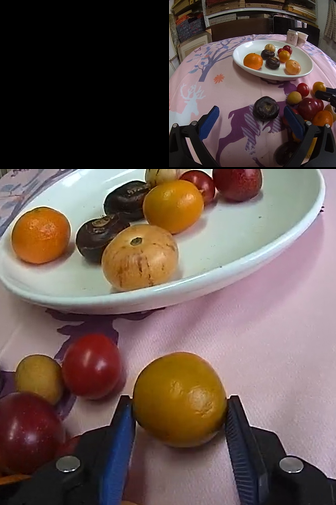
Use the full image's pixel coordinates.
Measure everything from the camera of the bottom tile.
* **farther object (the orange fruit at (179,399) | the mandarin at (41,234)):** the mandarin
* **the yellow fruit at (39,378) distance from the mandarin at (41,234):** 117 mm
* **depth at the red tomato at (92,365):** 138 mm
* **far object the red apple at (20,432) vs the yellow fruit at (39,378):** the yellow fruit
* **estimated width of the orange fruit at (179,399):** 34 mm
